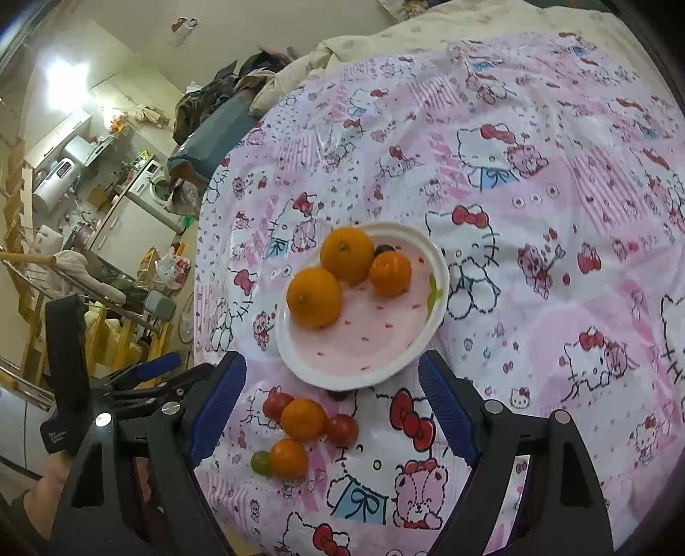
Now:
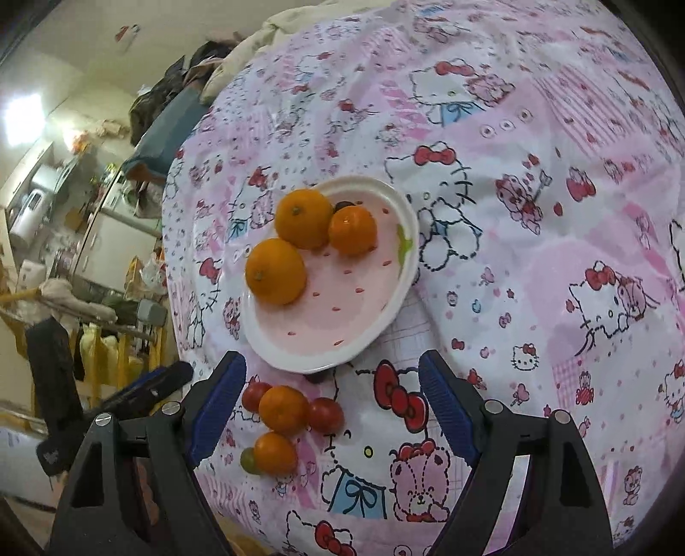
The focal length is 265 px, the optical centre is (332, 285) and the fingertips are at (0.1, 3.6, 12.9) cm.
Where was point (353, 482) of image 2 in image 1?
[359, 490]
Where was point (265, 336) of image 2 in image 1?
[296, 353]
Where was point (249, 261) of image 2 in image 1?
[292, 284]
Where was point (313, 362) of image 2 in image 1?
[338, 382]
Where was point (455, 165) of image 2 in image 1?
[486, 229]
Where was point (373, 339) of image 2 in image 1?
[397, 371]
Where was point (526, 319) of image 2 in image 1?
[525, 368]
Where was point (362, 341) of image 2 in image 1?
[387, 371]
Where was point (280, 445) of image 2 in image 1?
[296, 452]
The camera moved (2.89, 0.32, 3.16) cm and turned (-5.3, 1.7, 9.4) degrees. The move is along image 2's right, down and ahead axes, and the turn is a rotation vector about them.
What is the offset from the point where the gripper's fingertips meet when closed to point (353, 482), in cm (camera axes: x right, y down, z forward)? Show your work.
Match in image 1: (359, 490)
Lens distortion: too large to triangulate
Estimated depth ~ 16.0 cm
Right of the camera ~ 1.6 cm
Down from the camera ~ 15.0 cm
From the fingertips = (right, down, depth) - fingertips = (1.6, 15.0, 16.0) - (0.1, 3.6, 12.9) = (1.5, 11.4, 3.1) cm
Between the fingers? no
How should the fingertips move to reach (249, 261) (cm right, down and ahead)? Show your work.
Match in image 1: (292, 284)
Lens distortion: too large to triangulate
Estimated depth ~ 24.4 cm
Right of the camera ~ -7.9 cm
Down from the camera ~ -2.3 cm
From the fingertips = (right, down, depth) - fingertips = (-7.9, -2.3, 24.4) - (0.1, 3.6, 12.9) = (-8.0, -5.9, 11.5) cm
Between the fingers? no
